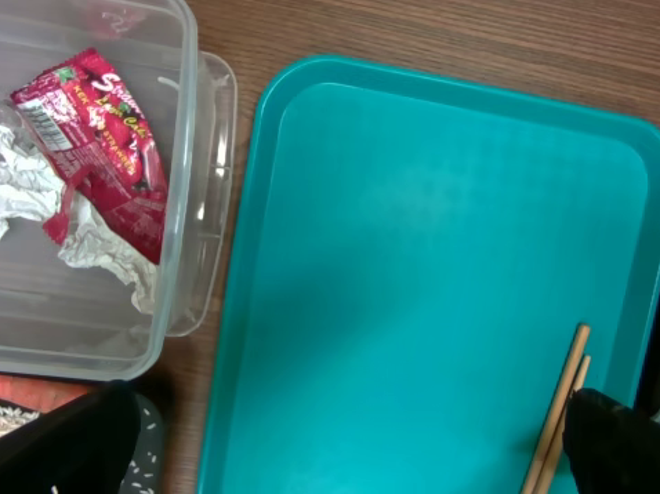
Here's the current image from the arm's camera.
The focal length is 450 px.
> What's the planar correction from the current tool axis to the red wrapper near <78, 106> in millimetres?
Left: 167 mm, then up: 30 mm
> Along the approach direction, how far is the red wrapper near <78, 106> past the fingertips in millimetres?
Approx. 209 mm
